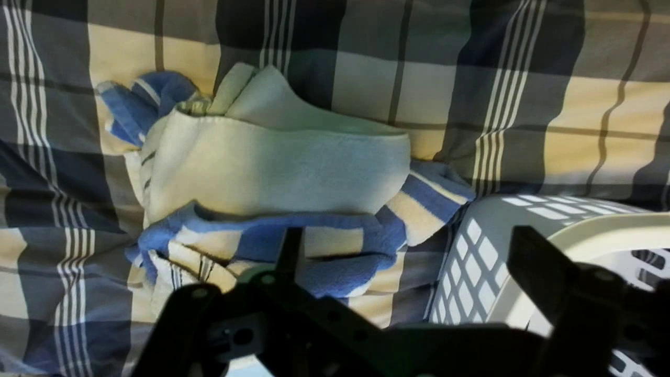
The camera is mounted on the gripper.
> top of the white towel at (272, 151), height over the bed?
about 13.0 centimeters
